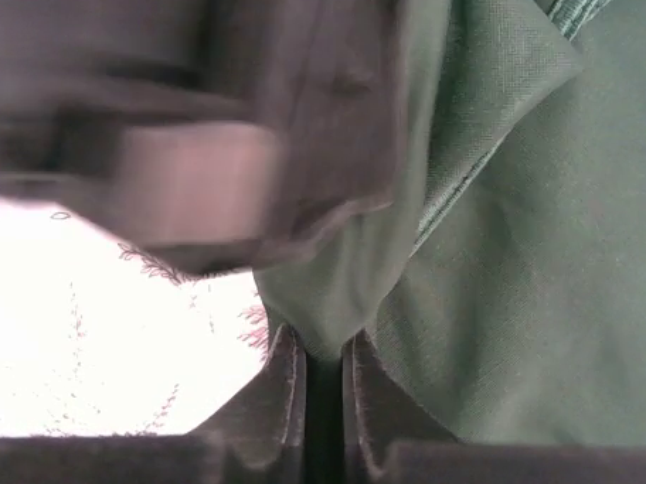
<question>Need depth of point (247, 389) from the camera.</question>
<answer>3.9 in</answer>
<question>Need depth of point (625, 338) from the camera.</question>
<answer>5.9 in</answer>
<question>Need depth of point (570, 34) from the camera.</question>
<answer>5.3 in</answer>
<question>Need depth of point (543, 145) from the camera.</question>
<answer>5.5 in</answer>
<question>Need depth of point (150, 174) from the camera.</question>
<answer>1.5 in</answer>
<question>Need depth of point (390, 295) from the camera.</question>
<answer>5.9 in</answer>
